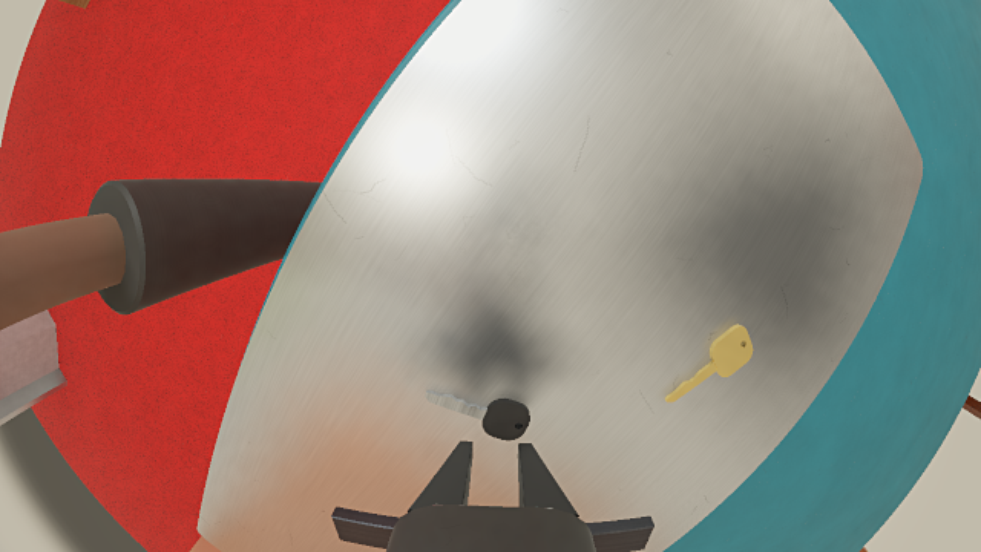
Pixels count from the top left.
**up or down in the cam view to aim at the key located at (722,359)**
Up

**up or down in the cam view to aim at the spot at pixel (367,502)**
Down

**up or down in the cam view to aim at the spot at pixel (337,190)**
Up

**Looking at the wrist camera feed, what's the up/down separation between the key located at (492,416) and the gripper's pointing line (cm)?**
0.7 centimeters up

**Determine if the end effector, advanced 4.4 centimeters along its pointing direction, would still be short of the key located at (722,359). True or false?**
False

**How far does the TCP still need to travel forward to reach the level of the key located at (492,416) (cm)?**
1.8 centimeters

